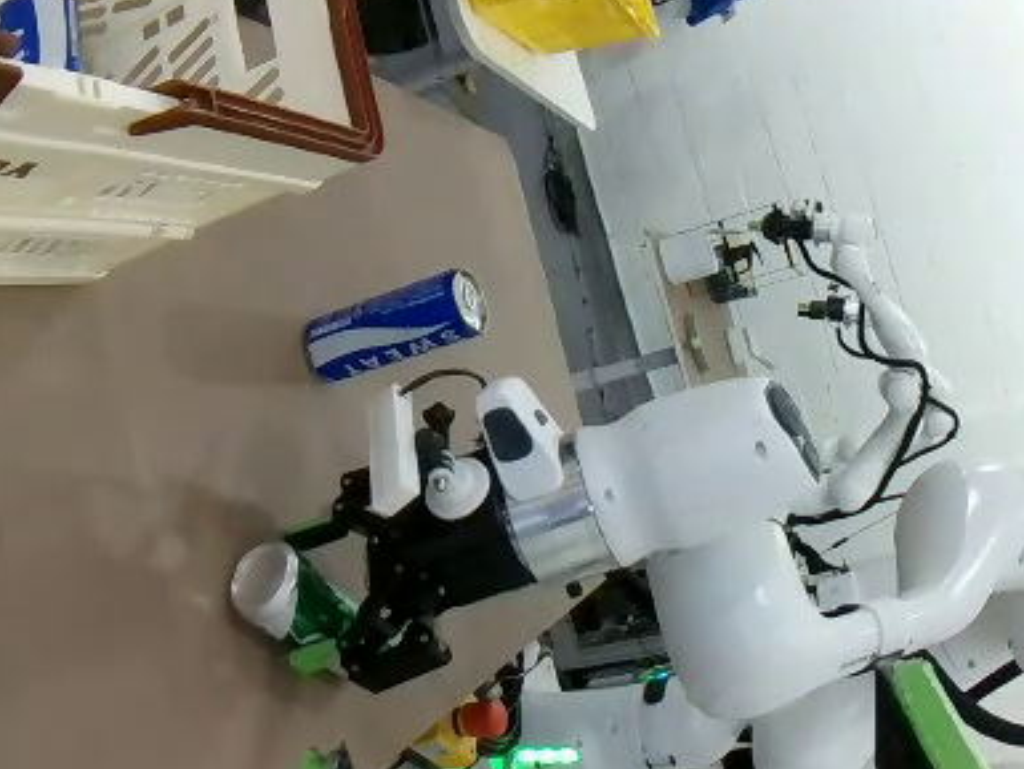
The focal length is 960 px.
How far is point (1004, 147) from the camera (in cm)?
388.0
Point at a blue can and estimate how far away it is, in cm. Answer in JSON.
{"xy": [400, 320], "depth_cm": 69.4}
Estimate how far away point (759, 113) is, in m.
4.209
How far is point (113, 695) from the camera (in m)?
0.453
